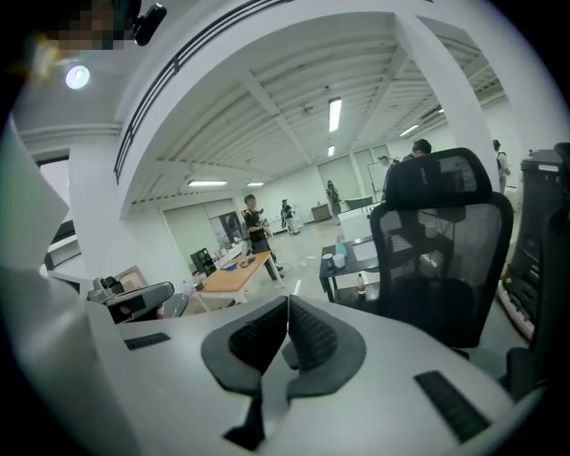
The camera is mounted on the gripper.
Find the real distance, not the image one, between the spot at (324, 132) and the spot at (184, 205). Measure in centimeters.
486.6 cm
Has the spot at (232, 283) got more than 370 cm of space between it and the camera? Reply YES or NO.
NO
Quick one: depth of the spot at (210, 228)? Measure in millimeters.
4903 mm
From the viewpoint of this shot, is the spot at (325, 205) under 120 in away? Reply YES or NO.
NO
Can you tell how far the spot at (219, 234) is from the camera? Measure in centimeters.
522.3 cm
